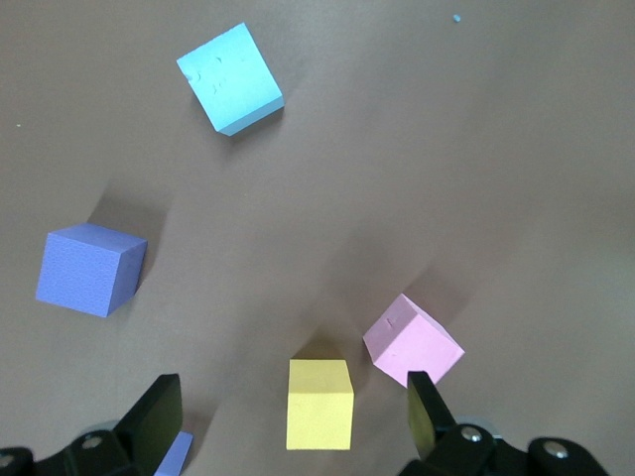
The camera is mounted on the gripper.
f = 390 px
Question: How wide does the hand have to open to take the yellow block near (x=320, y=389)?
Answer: It's about 5.9 cm across.

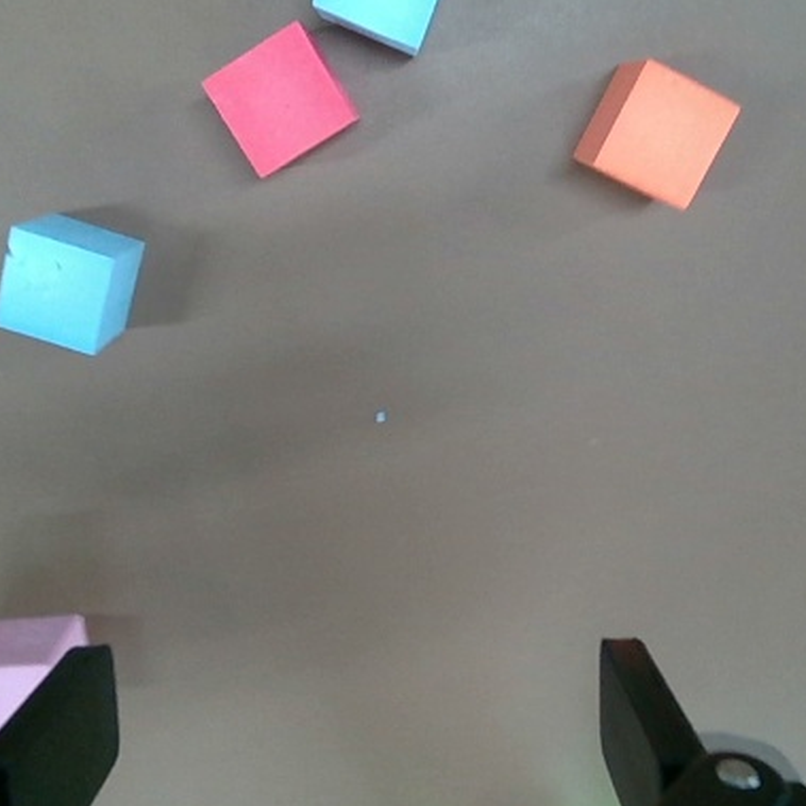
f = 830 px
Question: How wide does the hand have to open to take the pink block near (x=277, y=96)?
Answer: It's about 6.3 cm across.

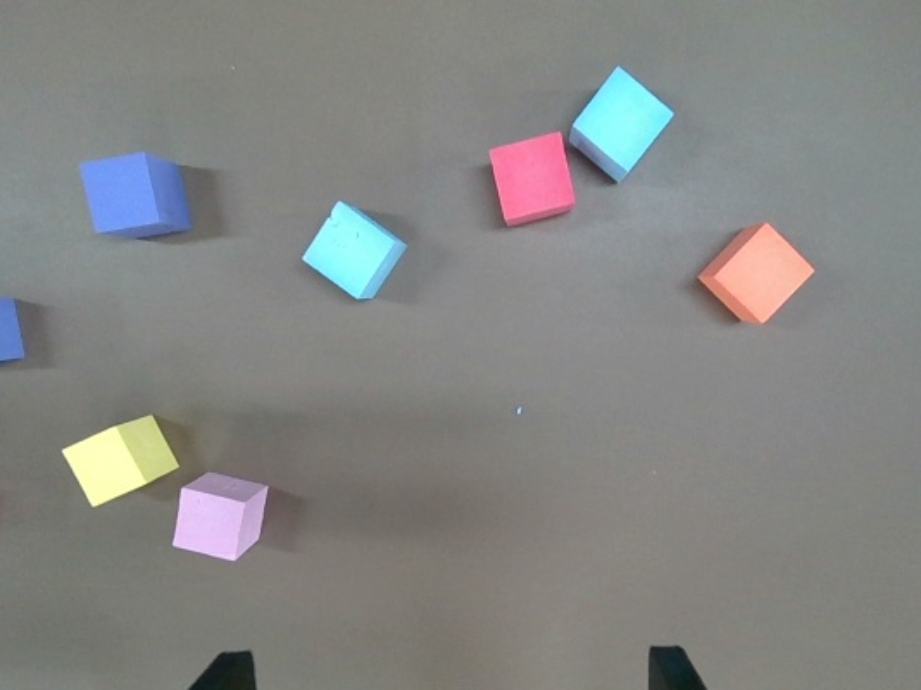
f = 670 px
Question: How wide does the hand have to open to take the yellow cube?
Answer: It's about 5.8 cm across.

